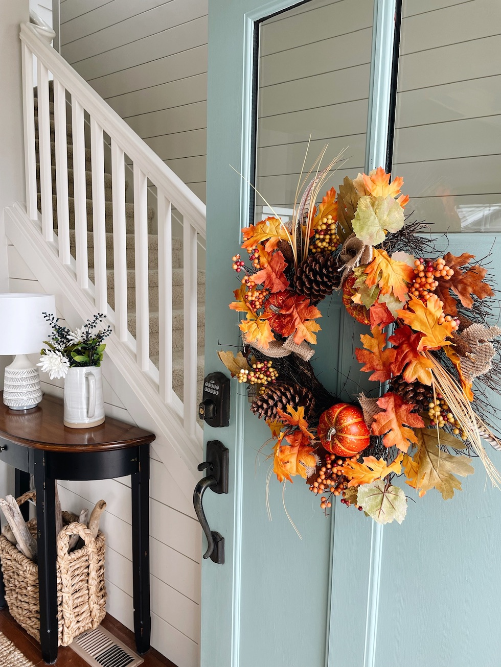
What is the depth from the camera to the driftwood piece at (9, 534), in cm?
204.1
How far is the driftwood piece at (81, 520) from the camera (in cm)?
201.0
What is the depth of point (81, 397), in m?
1.767
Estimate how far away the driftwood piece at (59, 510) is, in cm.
203.5
